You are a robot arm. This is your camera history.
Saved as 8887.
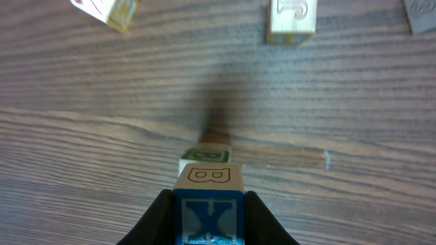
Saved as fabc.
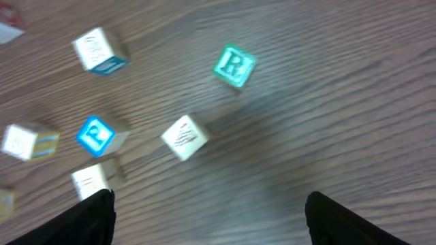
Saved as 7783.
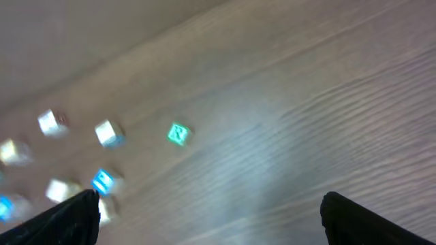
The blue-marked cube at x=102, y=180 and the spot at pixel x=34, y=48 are 25.2 centimetres apart.
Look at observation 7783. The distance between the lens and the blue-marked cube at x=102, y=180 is 34.7 centimetres.
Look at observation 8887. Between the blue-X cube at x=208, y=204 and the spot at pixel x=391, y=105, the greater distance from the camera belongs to the spot at pixel x=391, y=105.
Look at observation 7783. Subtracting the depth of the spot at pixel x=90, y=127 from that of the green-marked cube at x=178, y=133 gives -6.9 centimetres.
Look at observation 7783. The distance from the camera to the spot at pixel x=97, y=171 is 38.7 centimetres.
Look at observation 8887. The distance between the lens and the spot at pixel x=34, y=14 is 19.6 centimetres.
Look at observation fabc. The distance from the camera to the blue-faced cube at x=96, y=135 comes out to 20.4 centimetres.
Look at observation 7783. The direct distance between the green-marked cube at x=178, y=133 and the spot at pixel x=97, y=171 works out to 17.2 centimetres.
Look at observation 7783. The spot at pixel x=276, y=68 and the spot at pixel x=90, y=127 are 35.6 centimetres apart.
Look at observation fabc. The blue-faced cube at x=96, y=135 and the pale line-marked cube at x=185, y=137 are 8.4 centimetres apart.
